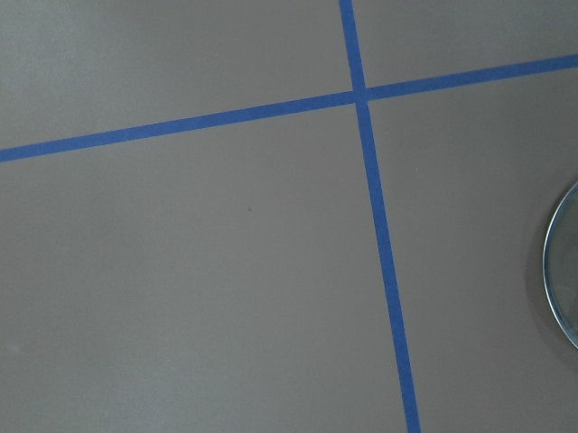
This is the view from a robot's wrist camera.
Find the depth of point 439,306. 32.7 cm
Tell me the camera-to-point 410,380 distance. 32.8 cm
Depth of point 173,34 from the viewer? 33.7 cm
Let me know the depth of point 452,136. 32.7 cm
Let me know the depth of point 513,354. 32.5 cm
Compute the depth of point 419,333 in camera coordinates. 32.8 cm
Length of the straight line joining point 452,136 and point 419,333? 15.6 cm
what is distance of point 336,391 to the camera 33.1 cm
